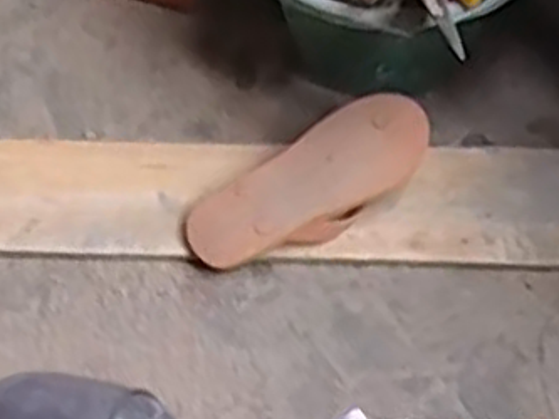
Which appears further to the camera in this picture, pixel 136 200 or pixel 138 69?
pixel 138 69

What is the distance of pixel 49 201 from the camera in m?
0.94

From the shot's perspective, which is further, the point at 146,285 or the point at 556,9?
the point at 556,9

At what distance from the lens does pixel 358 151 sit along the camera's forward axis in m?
0.91

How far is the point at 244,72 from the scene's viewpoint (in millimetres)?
1031

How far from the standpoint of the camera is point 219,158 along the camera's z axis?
964 mm

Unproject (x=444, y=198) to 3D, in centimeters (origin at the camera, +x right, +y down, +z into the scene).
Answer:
(14.2, -0.9, 93.2)

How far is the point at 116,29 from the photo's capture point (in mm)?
1079

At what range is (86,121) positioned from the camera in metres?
1.01

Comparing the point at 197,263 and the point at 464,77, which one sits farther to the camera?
the point at 464,77

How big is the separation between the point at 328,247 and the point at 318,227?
0.02 metres

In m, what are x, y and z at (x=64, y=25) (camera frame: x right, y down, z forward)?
(-0.221, -0.189, 1.088)

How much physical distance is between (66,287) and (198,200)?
0.14 metres

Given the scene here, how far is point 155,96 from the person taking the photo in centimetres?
102.9

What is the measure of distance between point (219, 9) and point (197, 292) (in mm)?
321

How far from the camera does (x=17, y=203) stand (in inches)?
36.95

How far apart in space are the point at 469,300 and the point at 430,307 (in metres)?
0.03

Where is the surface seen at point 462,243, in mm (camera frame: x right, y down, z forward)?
(154, 29, 908)

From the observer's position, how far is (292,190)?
35.70 inches

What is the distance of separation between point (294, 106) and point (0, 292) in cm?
31.9

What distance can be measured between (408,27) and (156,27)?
0.32 meters
